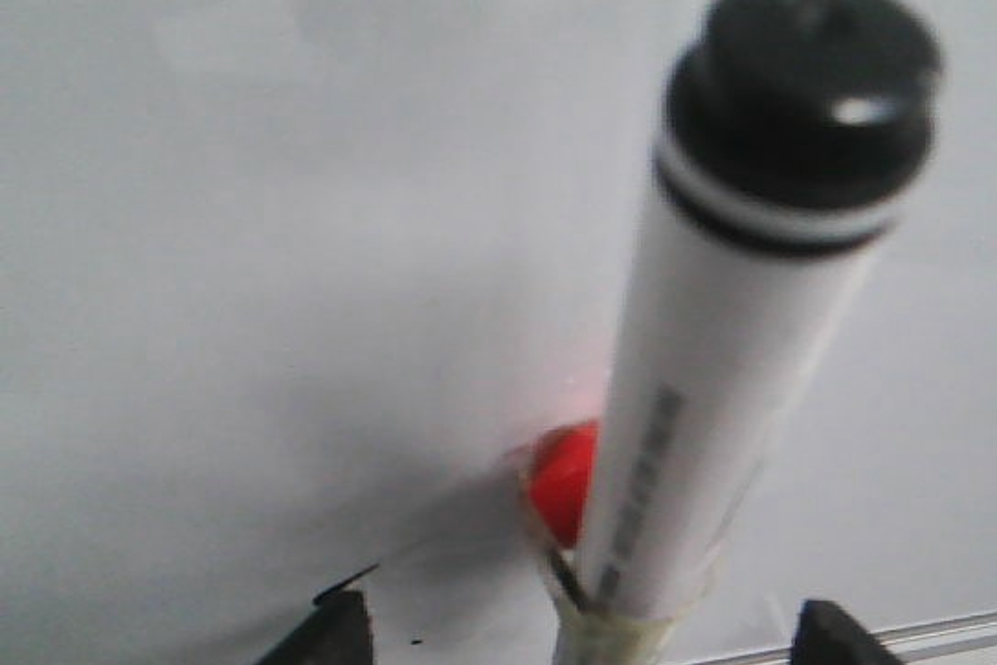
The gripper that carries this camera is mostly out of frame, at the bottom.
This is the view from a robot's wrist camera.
up/down move to align with the marker near (794, 140) (tool frame) ... Up 68 millimetres
fingertips → the whiteboard near (316, 236) ... 66 millimetres
the marker near (794, 140) side relative to gripper (left/right) ... Right
